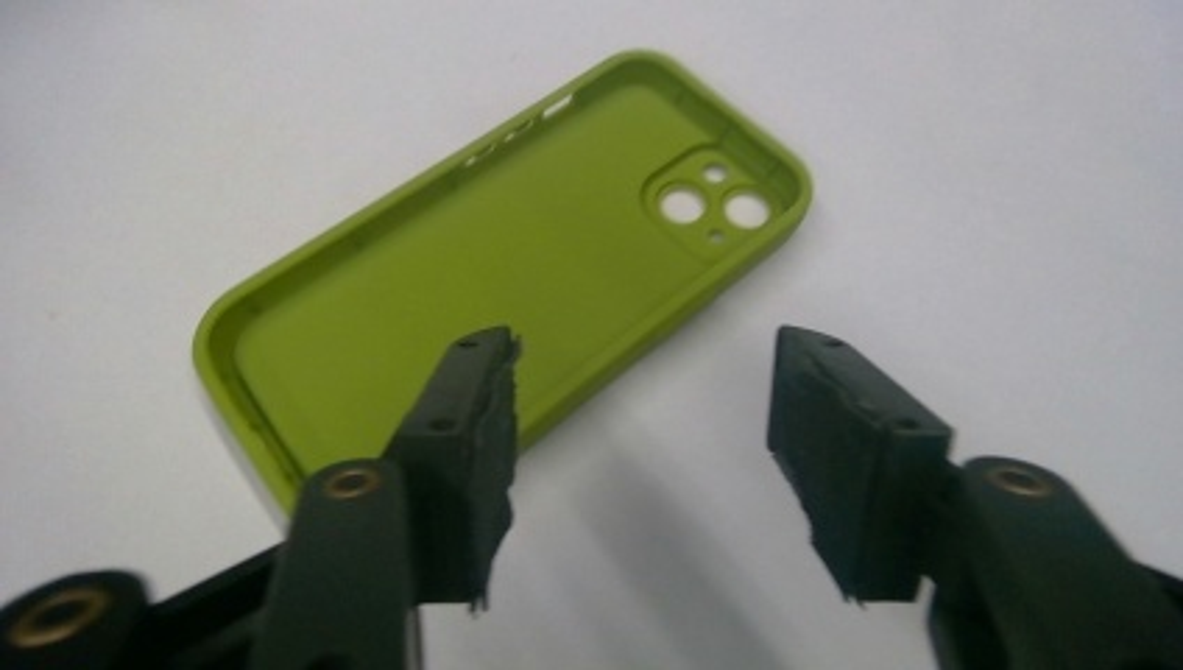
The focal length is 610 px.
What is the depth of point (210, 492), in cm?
14.2
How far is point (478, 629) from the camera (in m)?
0.129
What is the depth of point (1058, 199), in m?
0.175
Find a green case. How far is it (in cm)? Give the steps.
Location: (548, 238)
Endpoints: (245, 449), (760, 134)
Apparent span = sqrt((760 - 245)^2 + (449 - 134)^2) = 604 px
True span ≈ 15.9 cm
Depth = focal length * true span / apparent span = 610 * 15.9 / 604 = 16.1 cm
